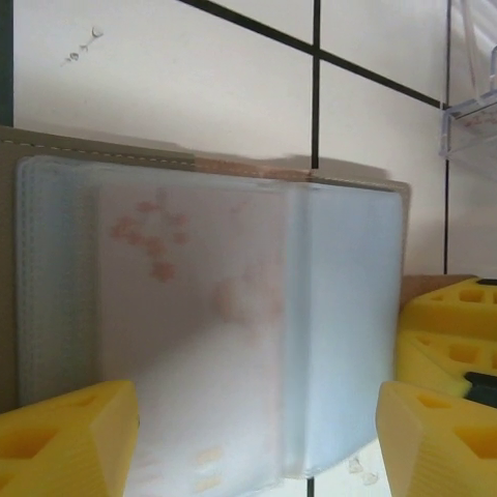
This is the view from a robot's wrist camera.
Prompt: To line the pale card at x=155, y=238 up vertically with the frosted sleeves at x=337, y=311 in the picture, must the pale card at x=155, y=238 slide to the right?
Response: Yes

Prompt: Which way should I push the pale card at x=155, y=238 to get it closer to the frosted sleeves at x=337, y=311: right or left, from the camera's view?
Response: Right

